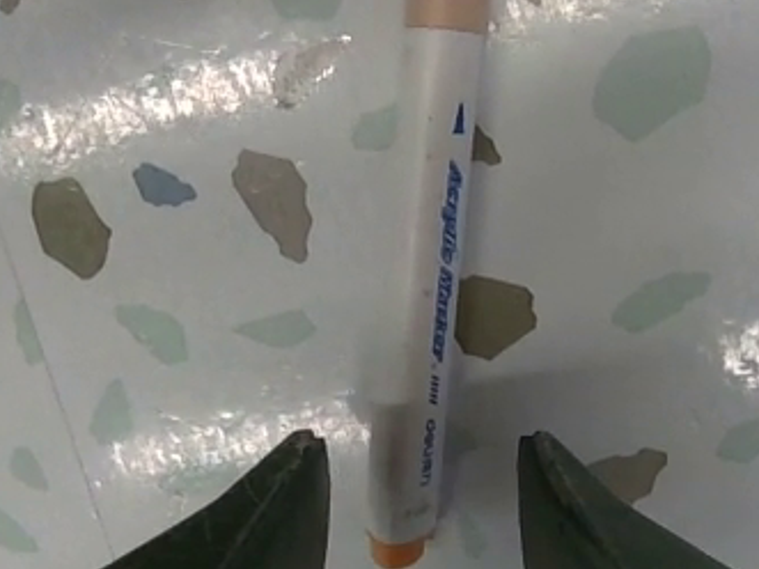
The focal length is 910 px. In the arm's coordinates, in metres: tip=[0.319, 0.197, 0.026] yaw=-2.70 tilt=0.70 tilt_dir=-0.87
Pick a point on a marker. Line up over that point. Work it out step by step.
Marker: at (434, 223)
Spot straight below the gripper: (429, 444)
Gap right in the picture ≈ 0.001 m
Gap up in the picture ≈ 0.038 m
Picture right, in the arm's axes = (cos(yaw), sin(yaw)) = (cos(-2.70), sin(-2.70)) = (-0.904, -0.427)
Picture up, in the arm's axes = (-sin(yaw), cos(yaw)) = (0.427, -0.904)
Move = gap right × picture right + gap up × picture up = 0.001 × (-0.904, -0.427) + 0.038 × (0.427, -0.904) = (0.015, -0.035) m
Target = tip + move = (0.319, 0.197) + (0.015, -0.035) = (0.334, 0.162) m
Distance to move = √(0.015² + (-0.035)²) = 0.038 m
Lined up to begin with (within 0.02 m)? 0.038 ≥ 0.02, so no
